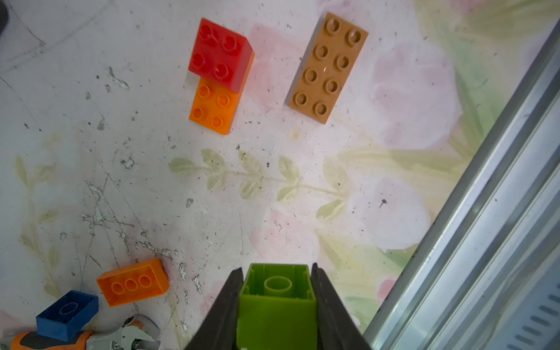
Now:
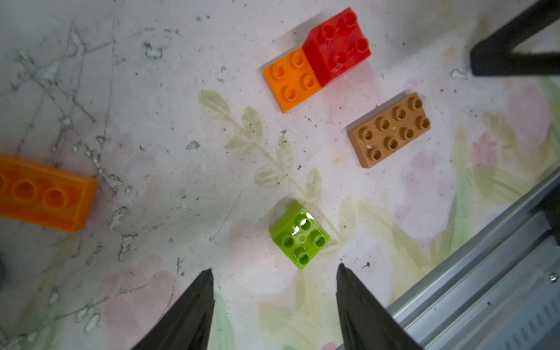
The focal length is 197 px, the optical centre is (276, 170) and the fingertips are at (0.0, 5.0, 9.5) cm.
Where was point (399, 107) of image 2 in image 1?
[317, 46]
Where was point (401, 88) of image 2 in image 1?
[315, 18]
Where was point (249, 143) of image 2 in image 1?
[221, 174]
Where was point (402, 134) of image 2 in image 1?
[337, 67]
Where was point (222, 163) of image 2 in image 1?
[214, 200]
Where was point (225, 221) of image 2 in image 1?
[242, 237]
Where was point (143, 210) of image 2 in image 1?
[191, 259]
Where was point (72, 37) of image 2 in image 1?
[92, 189]
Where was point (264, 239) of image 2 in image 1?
[277, 233]
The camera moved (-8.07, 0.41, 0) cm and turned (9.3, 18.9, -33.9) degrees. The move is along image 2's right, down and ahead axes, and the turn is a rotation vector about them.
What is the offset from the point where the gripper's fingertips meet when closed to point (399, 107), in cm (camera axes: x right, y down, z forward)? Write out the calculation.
Match in image 1: (317, 46)
Lens distortion: small
Corrected for the turn = (317, 46) rotated by (-9.3, -18.9, 33.9) degrees = (300, 111)
Shift in x = 300 − 399 = -99 px
Pixels from centre = 300 − 276 = 24 px
Depth = (focal length × move right − pixels from centre × move ahead) / shift = (197 × (-8.07) − 24 × 0) / (-99) = (-1589.79 − 0) / (-99) = -1589.79 / (-99) = 16.1 cm
Right of the camera ≈ 10.1 cm
Down from the camera ≈ -4.8 cm
Offset = (right, down, depth) − fingertips = (10.1, -4.8, 16.1) − (0.0, 5.0, 9.5) = (10.1, -9.8, 6.6) cm
If I closed now, would that point be between the fingertips? no
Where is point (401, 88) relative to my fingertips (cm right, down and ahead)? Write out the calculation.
Match in image 1: (315, 18)
Lens distortion: small
Corrected for the turn = (315, 18) rotated by (-9.3, -18.9, 33.9) degrees = (310, 92)
Shift in x = 310 − 401 = -91 px
Pixels from centre = 310 − 276 = 34 px
Depth = (focal length × move right − pixels from centre × move ahead) / shift = (197 × (-8.07) − 34 × 0) / (-91) = (-1589.79 − 0) / (-91) = -1589.79 / (-91) = 17.5 cm
Right of the camera ≈ 11.2 cm
Down from the camera ≈ -6.8 cm
Offset = (right, down, depth) − fingertips = (11.2, -6.8, 17.5) − (0.0, 5.0, 9.5) = (11.2, -11.8, 8.0) cm
If I closed now, would that point be between the fingertips? no
